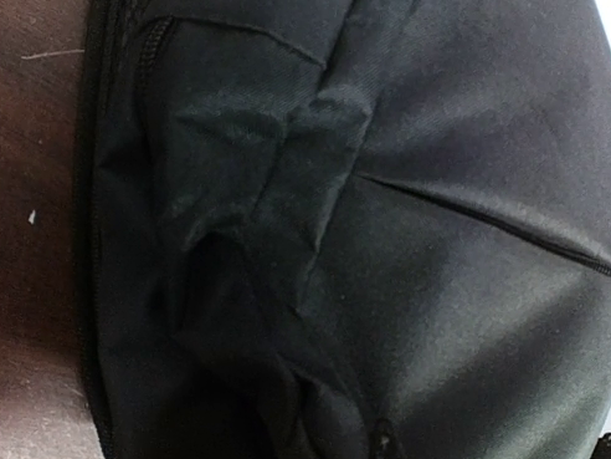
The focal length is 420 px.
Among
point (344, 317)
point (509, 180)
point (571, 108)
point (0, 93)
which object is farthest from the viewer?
point (571, 108)

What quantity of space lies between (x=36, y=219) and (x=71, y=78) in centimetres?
5.0

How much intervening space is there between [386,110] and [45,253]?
0.149 meters

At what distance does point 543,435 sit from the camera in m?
0.169

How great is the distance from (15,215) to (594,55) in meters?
0.353

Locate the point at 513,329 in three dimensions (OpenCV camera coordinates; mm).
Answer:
(101, 50, 183)

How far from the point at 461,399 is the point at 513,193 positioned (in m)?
0.107

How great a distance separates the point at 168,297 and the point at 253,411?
0.140ft

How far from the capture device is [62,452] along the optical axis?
4.75 inches

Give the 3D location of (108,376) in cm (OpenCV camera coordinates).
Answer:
(-6.3, 4.6, 11.8)

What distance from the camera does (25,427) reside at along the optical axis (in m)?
0.113

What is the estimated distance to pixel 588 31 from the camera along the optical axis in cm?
23.8

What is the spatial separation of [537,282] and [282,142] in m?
0.149

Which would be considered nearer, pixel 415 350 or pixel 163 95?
pixel 163 95

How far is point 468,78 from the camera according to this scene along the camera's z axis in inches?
7.74

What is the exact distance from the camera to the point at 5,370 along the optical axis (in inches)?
4.36

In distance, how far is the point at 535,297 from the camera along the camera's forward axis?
19.3 cm

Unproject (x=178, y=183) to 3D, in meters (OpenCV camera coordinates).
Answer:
(-0.040, -0.014, 0.127)

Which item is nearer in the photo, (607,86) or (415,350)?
(415,350)

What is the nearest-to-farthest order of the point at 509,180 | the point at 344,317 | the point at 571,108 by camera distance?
1. the point at 344,317
2. the point at 509,180
3. the point at 571,108

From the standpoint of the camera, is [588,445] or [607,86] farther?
[607,86]

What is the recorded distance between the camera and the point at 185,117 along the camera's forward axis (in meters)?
0.128

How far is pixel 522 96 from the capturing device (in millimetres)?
209
